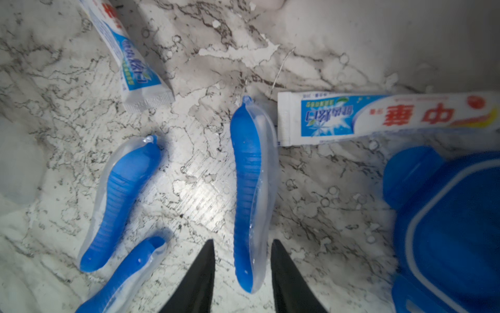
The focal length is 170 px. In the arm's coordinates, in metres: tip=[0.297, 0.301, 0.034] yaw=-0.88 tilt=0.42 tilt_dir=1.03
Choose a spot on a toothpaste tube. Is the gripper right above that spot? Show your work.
Toothpaste tube: pixel (146, 92)
Where the gripper would land: (246, 243)
Gap right in the picture: about -0.063 m
Gap up in the picture: about 0.083 m
Picture right, in the arm's axes = (cos(yaw), sin(yaw)) = (cos(-0.88), sin(-0.88)) = (0.637, -0.771)
Picture up, in the arm's axes = (-sin(yaw), cos(yaw)) = (0.771, 0.637)
Move = gap right * picture right + gap up * picture up = -0.063 * (0.637, -0.771) + 0.083 * (0.771, 0.637) = (0.024, 0.101) m
Goal = tip + move = (0.297, 0.301) + (0.024, 0.101) = (0.321, 0.402) m
Length of the move = sqrt(0.024^2 + 0.101^2) = 0.104 m
Lined up (within 0.02 m)? 0.104 >= 0.02, so no
